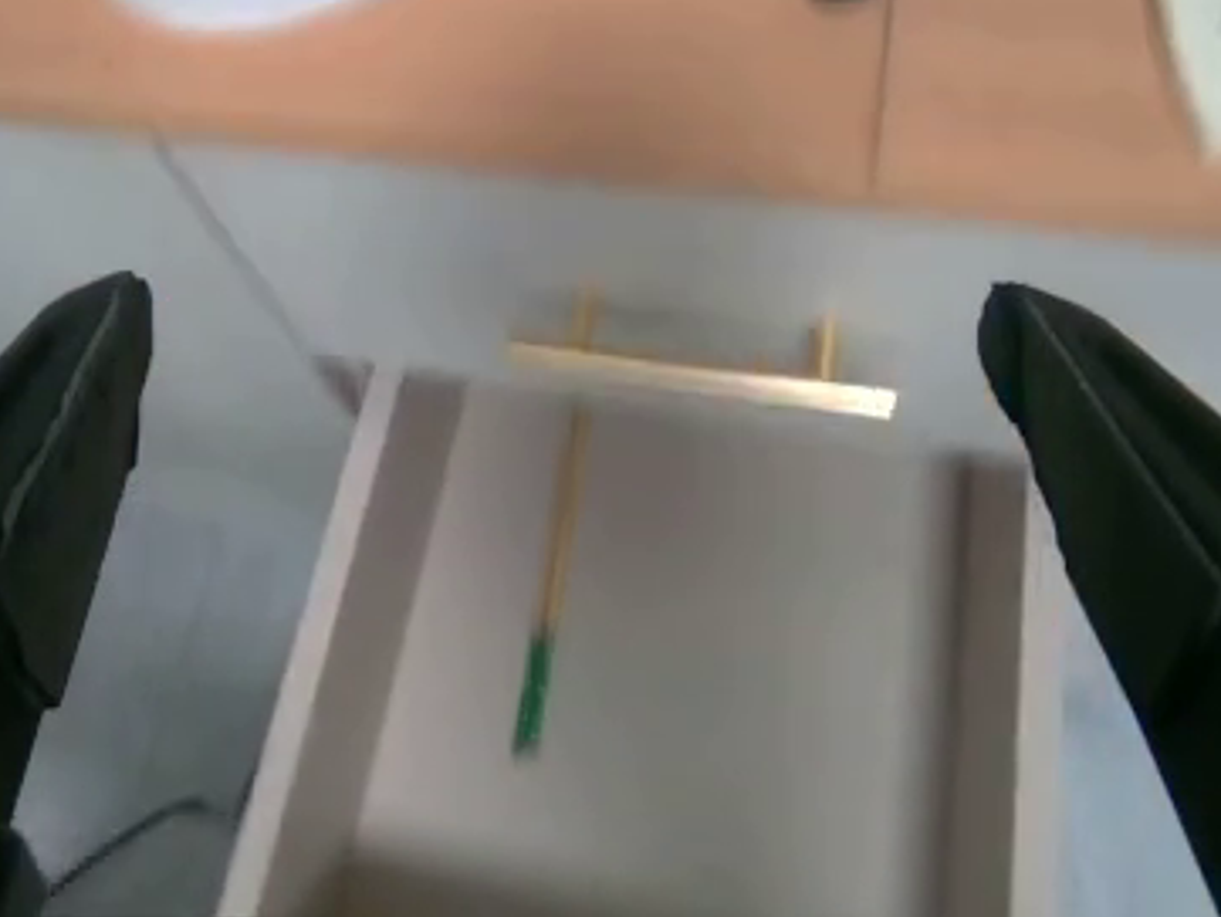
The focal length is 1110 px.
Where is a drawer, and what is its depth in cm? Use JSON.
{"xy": [793, 766], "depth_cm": 61.1}
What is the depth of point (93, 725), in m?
1.059
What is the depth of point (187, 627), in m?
1.075
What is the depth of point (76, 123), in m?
0.365
